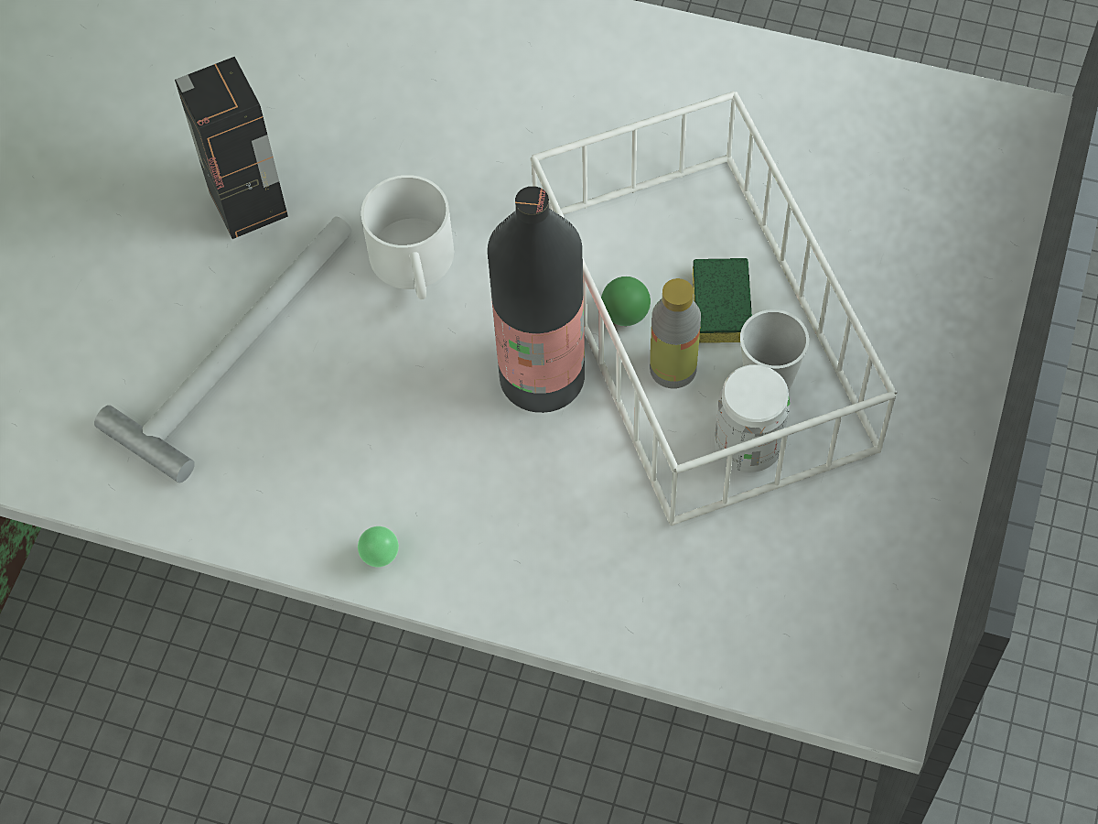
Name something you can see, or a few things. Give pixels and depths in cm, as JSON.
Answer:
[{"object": "hammer", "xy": [217, 363], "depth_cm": 197.9}, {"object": "bottle", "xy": [674, 335], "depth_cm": 188.8}]

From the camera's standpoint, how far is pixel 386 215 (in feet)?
6.771

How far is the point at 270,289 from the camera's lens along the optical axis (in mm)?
2021

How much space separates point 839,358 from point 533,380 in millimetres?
312

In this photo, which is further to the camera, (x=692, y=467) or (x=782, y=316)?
(x=782, y=316)

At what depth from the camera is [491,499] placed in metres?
1.923

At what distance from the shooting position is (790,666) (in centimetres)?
183.0

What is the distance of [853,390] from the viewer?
6.444 feet

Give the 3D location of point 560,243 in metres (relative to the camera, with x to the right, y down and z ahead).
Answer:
(0.010, -0.153, 1.753)

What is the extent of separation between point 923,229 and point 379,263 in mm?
580

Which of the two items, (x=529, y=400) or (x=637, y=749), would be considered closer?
(x=529, y=400)

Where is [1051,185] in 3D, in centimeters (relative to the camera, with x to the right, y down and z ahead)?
(54.3, -24.4, 208.8)

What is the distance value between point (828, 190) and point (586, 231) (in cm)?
26.7

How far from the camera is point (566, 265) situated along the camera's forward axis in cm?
176.5

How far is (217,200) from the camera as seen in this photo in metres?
2.055

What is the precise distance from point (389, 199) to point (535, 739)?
2.961 ft

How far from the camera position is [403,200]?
2055 mm

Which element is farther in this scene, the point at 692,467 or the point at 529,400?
the point at 529,400
